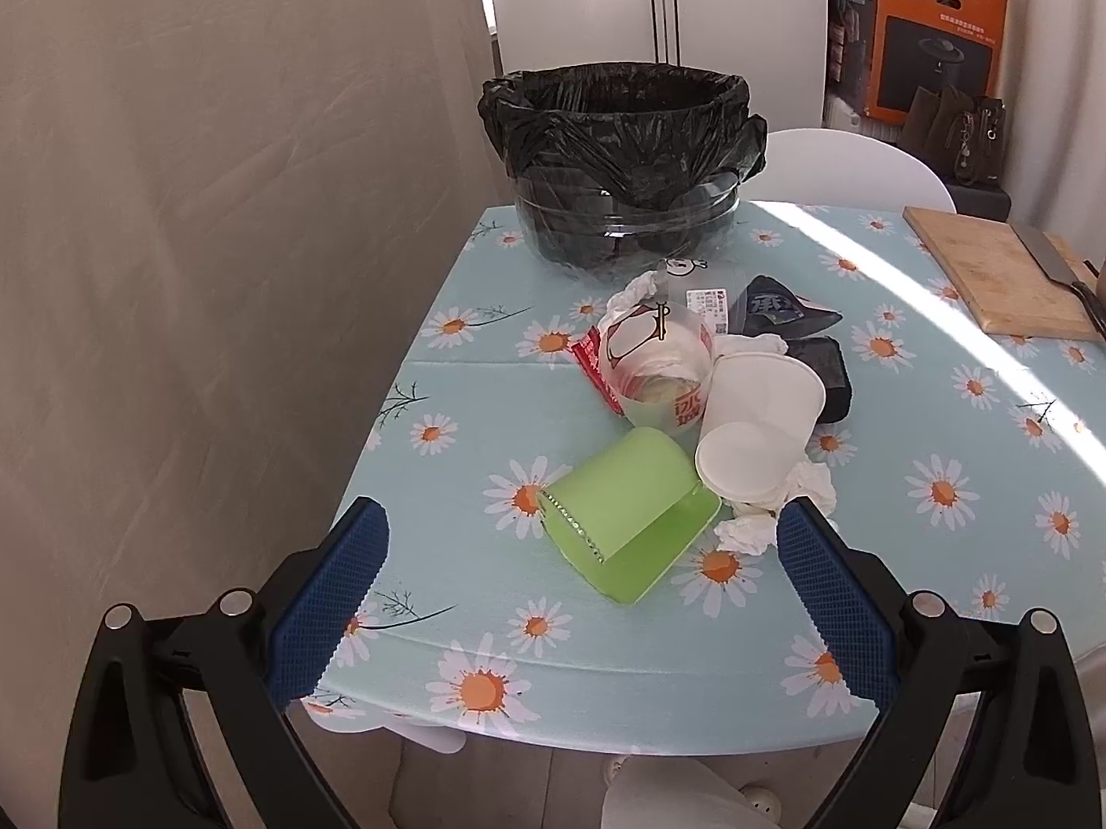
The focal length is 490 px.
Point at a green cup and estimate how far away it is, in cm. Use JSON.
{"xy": [622, 516], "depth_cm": 25.7}
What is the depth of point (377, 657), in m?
0.243
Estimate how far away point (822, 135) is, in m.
0.618
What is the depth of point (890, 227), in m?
0.533
